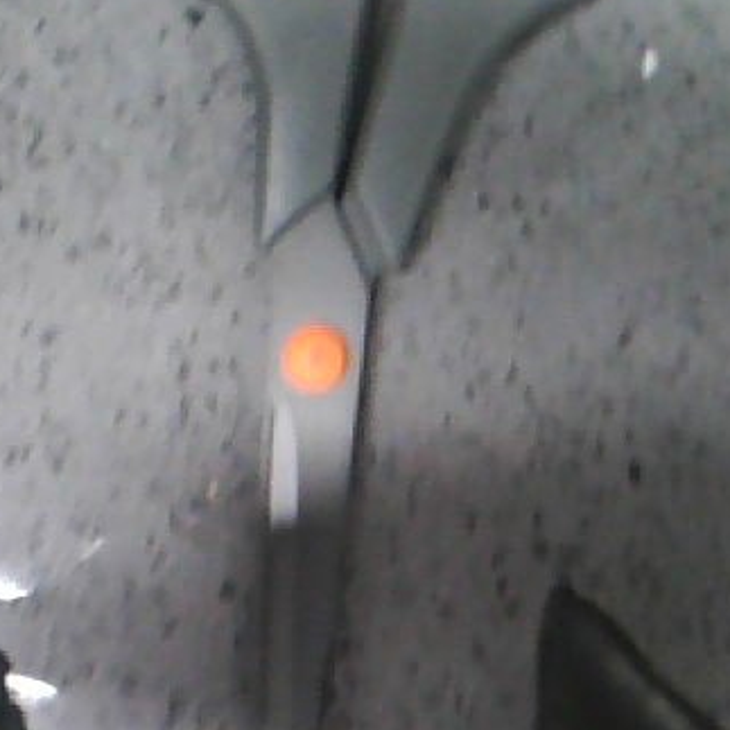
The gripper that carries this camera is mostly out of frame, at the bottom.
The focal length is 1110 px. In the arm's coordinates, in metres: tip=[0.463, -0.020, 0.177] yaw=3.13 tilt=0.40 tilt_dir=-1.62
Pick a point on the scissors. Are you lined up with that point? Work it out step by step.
Scissors: at (376, 37)
Where the gripper would land: (286, 636)
Error right in the image ≈ 0.015 m
Error up in the image ≈ 0.093 m
Image right, in the arm's axes = (cos(yaw), sin(yaw)) = (cos(3.13), sin(3.13)) = (-1.000, 0.012)
Image up, in the arm's axes = (-sin(yaw), cos(yaw)) = (-0.012, -1.000)
Move = error right * image right + error up * image up = 0.015 * (-1.000, 0.012) + 0.093 * (-0.012, -1.000) = (-0.016, -0.093) m
New position = tip + move = (0.463, -0.020) + (-0.016, -0.093) = (0.447, -0.113) m
Length of the move = sqrt((-0.016)^2 + (-0.093)^2) = 0.094 m
Lined up (within 0.02 m)? 0.094 >= 0.02, so no
